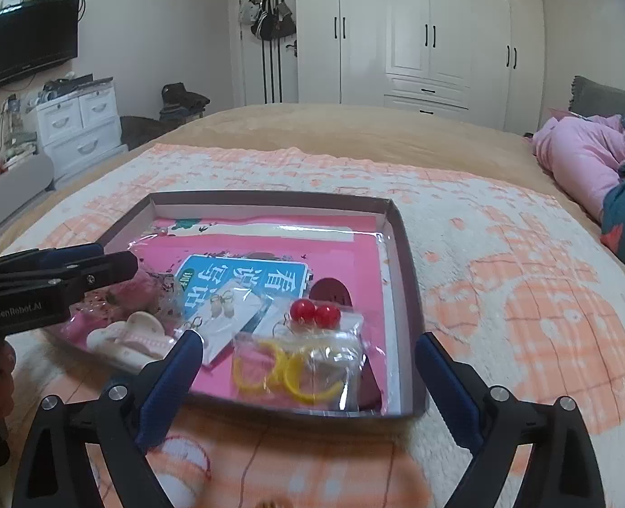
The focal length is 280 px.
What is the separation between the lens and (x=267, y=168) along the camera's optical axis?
46.6 centimetres

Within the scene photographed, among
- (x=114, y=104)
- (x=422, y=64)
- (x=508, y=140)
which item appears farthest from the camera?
(x=422, y=64)

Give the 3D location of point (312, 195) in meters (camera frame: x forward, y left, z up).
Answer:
(0.297, 0.000, 0.064)

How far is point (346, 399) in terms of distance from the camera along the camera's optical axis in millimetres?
133

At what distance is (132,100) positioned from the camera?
5.140ft

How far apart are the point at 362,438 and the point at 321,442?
23 mm

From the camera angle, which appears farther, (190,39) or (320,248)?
(190,39)

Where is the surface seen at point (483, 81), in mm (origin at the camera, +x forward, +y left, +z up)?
(1781, -1533, 1551)

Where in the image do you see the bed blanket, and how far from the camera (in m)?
(515, 302), 0.205 m

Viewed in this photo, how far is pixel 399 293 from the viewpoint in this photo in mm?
211

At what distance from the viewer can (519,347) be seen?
0.166 metres

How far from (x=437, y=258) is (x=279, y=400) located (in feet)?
0.664

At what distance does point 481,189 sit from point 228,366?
479 mm

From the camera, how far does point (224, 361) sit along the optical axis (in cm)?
17.4

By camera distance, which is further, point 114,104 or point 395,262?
point 114,104

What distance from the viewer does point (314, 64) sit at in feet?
6.949

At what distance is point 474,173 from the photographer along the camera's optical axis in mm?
511

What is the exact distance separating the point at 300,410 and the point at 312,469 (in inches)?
1.76
